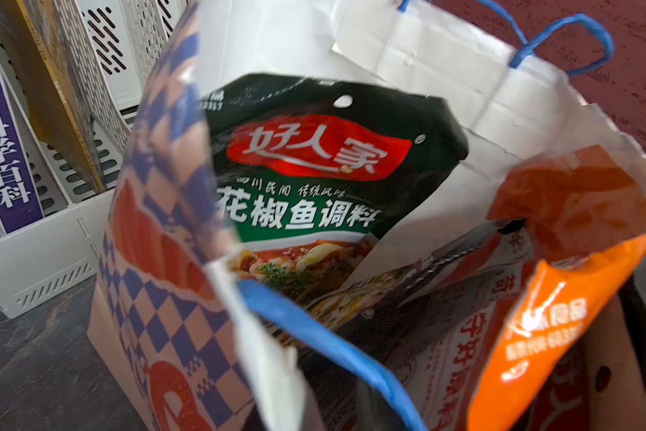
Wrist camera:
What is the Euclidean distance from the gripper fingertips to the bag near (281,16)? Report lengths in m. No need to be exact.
0.15 m.
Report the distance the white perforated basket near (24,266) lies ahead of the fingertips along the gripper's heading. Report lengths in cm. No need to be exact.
18 cm.
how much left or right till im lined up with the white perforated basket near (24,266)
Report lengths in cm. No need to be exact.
26 cm left.
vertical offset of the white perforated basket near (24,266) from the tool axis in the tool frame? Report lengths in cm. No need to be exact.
10 cm down.
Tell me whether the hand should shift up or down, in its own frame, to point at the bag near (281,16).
Up.
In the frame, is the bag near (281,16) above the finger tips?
Yes.
